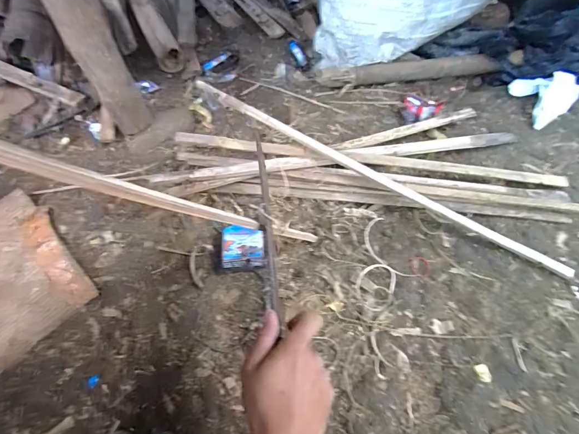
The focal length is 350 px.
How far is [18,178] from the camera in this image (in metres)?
0.68

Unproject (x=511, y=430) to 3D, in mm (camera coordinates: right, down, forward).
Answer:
(285, 274, 449)

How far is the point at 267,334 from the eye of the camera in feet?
1.21

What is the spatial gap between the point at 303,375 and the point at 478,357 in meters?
0.30

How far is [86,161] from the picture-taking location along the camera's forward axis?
701mm

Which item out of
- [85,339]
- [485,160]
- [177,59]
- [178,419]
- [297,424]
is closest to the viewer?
[297,424]

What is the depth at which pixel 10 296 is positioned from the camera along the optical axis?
22.13 inches

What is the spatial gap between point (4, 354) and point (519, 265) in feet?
2.63

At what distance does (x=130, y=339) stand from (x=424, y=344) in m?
0.44

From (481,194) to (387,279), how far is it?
8.85 inches

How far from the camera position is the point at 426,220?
0.60 m

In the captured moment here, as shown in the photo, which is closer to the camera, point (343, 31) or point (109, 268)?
point (109, 268)

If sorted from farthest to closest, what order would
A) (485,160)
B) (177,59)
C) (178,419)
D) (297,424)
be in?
1. (177,59)
2. (485,160)
3. (178,419)
4. (297,424)

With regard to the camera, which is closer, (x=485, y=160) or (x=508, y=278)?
(x=508, y=278)

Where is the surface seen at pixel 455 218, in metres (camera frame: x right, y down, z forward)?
(0.274, 0.004, 0.583)

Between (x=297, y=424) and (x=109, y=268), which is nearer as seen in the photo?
(x=297, y=424)

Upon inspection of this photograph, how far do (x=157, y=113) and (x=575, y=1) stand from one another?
91.4 cm

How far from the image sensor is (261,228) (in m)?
0.43

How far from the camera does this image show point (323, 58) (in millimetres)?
801

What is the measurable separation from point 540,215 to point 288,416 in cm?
53.5

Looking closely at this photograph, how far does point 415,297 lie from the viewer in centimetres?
53.9

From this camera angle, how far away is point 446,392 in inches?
18.90

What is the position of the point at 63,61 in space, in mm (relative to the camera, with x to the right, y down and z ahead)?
(-531, -365, 812)
